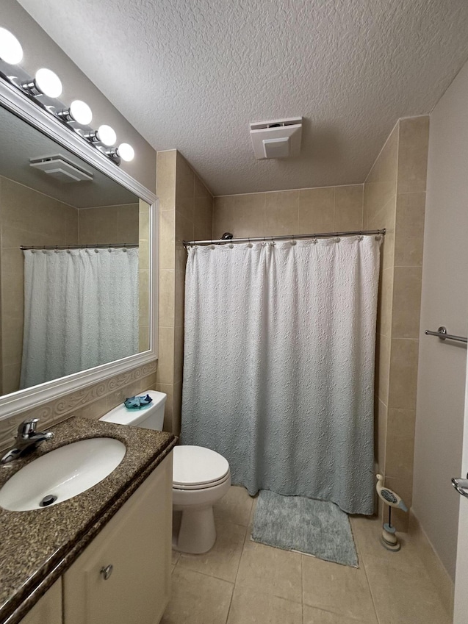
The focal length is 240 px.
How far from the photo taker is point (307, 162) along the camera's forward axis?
1.67 m

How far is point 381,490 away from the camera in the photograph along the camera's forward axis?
129 cm

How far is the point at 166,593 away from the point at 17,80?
1932 mm

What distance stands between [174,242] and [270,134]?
2.85 ft

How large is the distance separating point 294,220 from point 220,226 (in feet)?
2.29

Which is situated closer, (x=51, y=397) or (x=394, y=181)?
(x=51, y=397)

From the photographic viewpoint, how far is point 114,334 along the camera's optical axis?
4.42 ft

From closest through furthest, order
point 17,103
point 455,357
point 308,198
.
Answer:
point 17,103
point 455,357
point 308,198

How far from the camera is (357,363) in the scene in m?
1.48

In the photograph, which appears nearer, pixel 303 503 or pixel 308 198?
pixel 303 503

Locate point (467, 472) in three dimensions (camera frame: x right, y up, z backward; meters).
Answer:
(0.61, -0.42, -0.62)

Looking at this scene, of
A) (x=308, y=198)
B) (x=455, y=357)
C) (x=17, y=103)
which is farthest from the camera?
(x=308, y=198)

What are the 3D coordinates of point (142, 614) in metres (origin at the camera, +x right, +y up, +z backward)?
(-0.29, -0.97, -0.76)

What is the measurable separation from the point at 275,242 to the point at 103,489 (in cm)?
147

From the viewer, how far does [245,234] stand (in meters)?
2.25

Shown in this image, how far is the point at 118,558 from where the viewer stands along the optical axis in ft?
2.11

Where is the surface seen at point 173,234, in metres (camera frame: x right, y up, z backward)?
(-0.42, 0.52, -1.61)

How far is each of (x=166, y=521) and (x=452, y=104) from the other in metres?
2.15

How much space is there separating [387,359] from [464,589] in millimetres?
911

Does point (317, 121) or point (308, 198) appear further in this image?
point (308, 198)

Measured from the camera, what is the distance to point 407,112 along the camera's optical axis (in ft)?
4.05

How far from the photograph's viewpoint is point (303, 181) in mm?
1955

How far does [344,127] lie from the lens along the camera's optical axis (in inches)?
53.2
